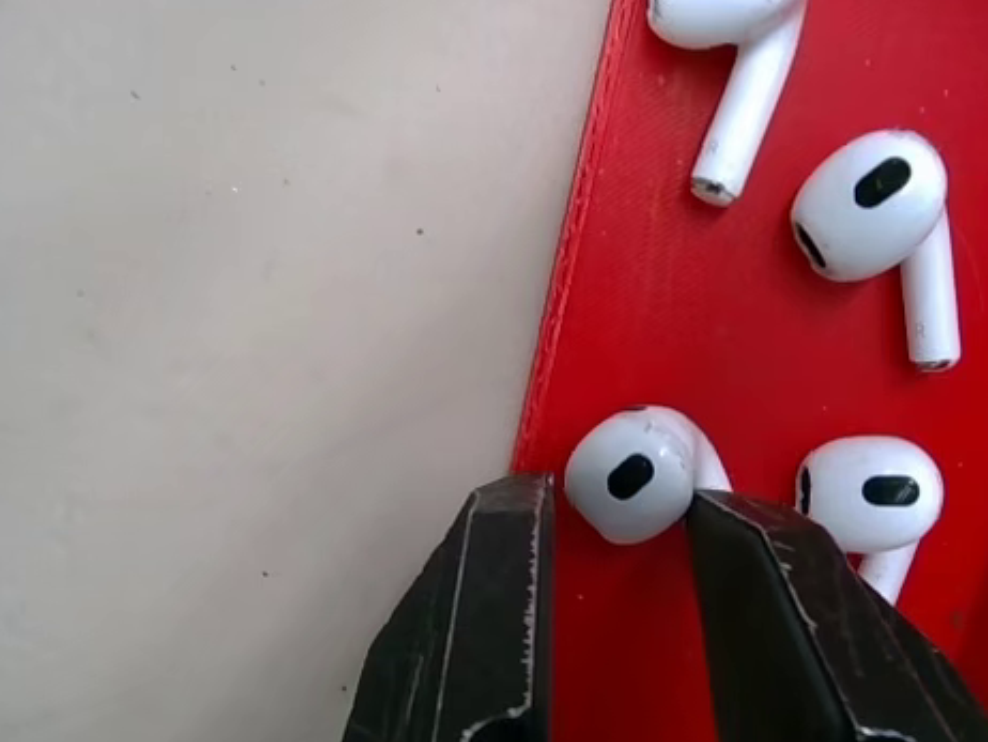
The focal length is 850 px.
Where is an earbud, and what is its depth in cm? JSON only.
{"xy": [869, 212], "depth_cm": 9.4}
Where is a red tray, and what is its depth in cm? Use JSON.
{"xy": [747, 334], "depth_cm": 10.6}
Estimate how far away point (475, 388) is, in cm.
10.5
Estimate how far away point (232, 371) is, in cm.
10.2
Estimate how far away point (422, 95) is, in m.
0.098
